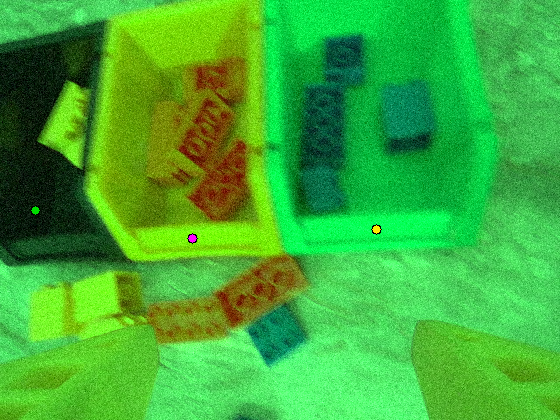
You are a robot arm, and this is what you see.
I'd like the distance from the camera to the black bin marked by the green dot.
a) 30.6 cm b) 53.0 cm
a
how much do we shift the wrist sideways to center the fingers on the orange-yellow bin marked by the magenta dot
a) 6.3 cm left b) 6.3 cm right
a
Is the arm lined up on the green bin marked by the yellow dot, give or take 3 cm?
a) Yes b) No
b
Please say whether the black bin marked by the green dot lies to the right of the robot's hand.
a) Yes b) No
b
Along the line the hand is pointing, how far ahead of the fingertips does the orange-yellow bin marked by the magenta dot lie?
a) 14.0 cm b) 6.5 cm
a
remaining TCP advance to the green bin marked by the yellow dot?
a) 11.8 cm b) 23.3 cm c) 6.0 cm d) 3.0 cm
a
